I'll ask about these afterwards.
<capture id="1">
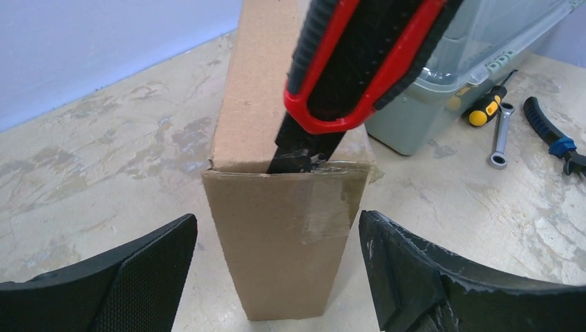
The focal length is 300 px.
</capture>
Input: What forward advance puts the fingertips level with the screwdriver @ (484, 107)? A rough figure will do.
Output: 23 cm in the pointing direction.
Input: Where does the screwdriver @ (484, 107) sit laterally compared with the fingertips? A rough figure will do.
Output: Best guess: 25 cm right.
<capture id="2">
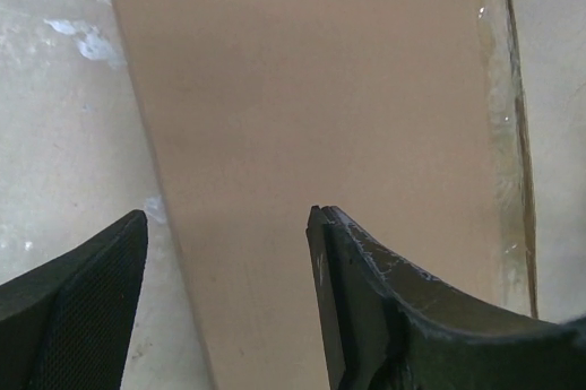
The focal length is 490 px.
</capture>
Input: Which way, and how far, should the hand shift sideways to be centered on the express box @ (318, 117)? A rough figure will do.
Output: Roughly 3 cm right.
